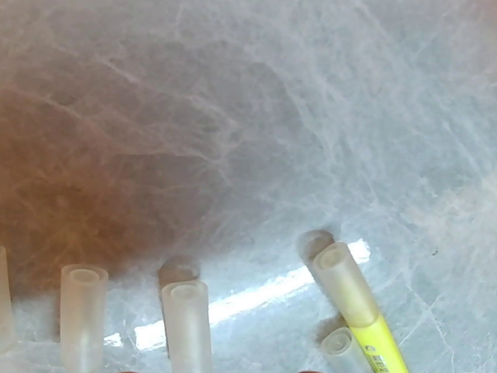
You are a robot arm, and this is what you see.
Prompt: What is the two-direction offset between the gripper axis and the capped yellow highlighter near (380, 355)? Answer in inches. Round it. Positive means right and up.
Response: [+3, -2]

